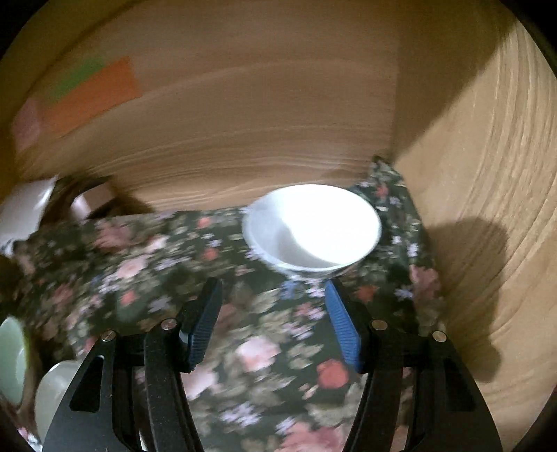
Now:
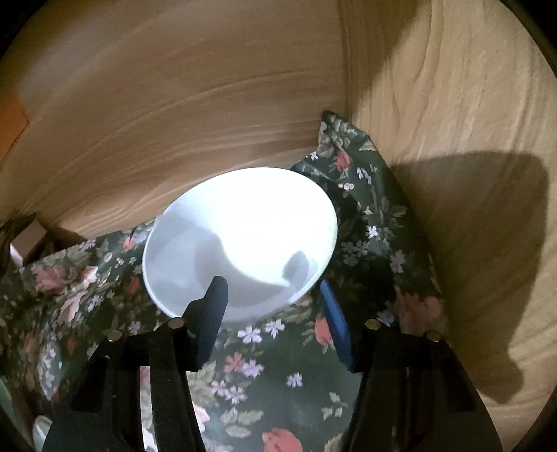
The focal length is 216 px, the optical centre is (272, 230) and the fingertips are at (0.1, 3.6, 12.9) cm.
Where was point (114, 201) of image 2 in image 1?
[197, 185]
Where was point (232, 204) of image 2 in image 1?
[305, 208]
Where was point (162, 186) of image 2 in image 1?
[248, 183]
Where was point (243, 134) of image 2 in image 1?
[316, 160]
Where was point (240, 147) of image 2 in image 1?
[314, 168]
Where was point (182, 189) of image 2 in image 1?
[266, 189]
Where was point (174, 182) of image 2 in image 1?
[260, 182]
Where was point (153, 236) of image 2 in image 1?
[246, 219]
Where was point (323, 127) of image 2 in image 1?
[372, 165]
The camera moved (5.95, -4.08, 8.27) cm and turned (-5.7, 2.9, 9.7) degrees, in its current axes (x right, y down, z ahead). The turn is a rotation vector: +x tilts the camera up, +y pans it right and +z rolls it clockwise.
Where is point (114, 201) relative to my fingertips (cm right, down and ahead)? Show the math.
In image 1: (197, 185)
Lens distortion: too large to triangulate
Depth by eye ~ 21.3 cm
Right of the camera ~ -19.7 cm
Down from the camera ~ -3.7 cm
From the fingertips = (right, down, depth) - fingertips = (-19.7, -3.7, 21.3) - (0.1, 3.6, 12.9) = (-19.8, -7.3, 8.4) cm
Would the fingertips close on that exact spot? no
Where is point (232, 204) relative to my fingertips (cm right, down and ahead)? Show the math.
In image 1: (305, 208)
Lens distortion: small
With the camera's turn undone = (305, 208) rotated by (5.7, -2.9, -9.7) degrees = (288, 182)
Parallax in x = 288 - 232 = 56 px
Pixels from centre = 288 - 272 = 16 px
Depth = (focal length * move right - pixels from centre * move ahead) / parallax = (216 * 5.95 - 16 * 8.27) / 56 = (1285.2 - 132.32) / 56 = 1152.88 / 56 = 20.6 cm
Right of the camera = (x - centre x) * depth / focal length = (232 - 272) * 20.6 / 216 = -3.8 cm
Down from the camera = (y - centre y) * depth / focal length = (204 - 230) * 20.6 / 216 = -2.5 cm
From the fingertips = (right, down, depth) - fingertips = (-3.8, -2.5, 20.6) - (0.1, 3.6, 12.9) = (-3.9, -6.1, 7.7) cm
Would the fingertips close on that exact spot? no
